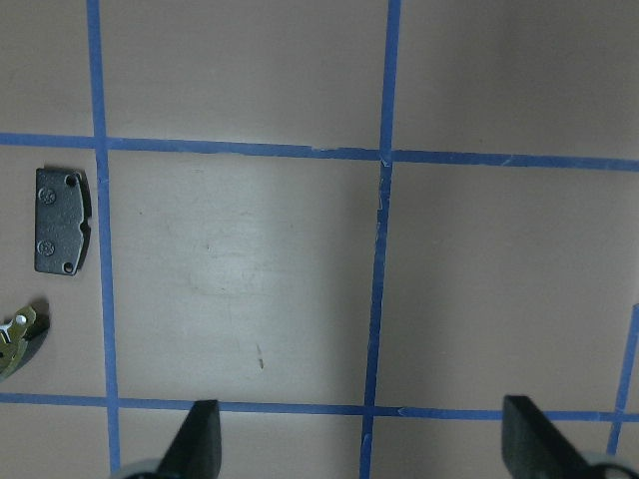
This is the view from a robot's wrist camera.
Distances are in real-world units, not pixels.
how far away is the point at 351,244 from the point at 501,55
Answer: 19.9 centimeters
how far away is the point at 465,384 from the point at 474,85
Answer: 26.9 centimeters
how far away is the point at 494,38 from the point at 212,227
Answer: 28.2 centimeters
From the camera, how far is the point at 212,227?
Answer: 40.3 centimeters
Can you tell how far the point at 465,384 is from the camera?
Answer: 43.5 centimeters
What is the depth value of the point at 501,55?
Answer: 37.8 centimeters
